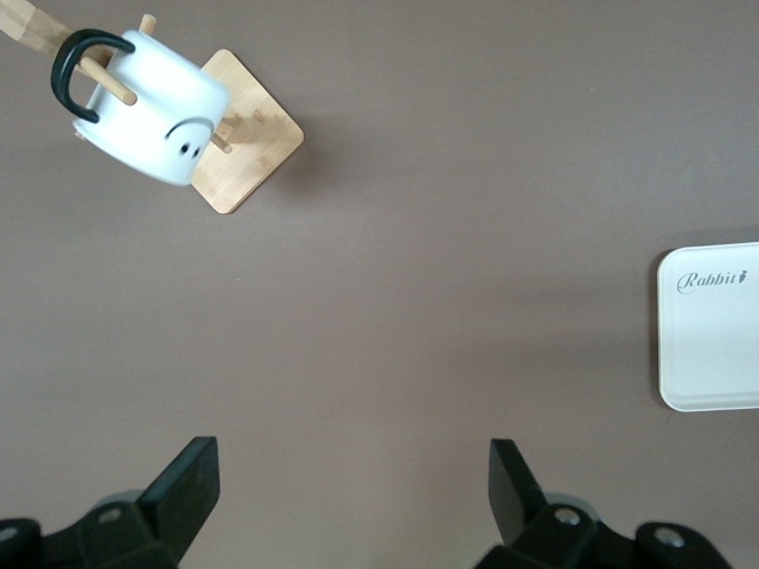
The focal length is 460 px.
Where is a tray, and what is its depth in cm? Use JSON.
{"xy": [712, 344], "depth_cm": 60.7}
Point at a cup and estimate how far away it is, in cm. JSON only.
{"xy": [148, 107], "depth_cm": 32.7}
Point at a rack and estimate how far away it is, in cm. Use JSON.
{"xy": [243, 147], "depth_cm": 61.6}
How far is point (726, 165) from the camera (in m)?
0.58
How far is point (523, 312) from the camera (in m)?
0.62
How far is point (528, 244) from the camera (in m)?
0.61
